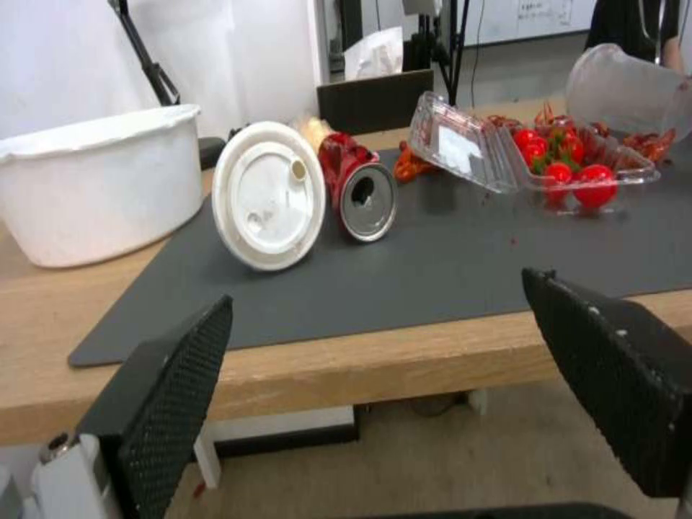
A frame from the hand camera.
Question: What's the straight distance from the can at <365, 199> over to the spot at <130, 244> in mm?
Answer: Close to 247 mm.

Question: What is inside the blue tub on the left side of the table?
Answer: The tub on the left is white, not blue, and you can't see what is inside it from here.

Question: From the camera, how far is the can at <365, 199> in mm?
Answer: Roughly 310 mm from the viewpoint.

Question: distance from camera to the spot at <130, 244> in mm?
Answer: I'd say 361 mm.

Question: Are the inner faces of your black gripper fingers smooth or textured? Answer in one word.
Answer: Textured

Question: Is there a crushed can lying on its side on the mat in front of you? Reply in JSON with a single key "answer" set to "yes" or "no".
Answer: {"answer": "yes"}

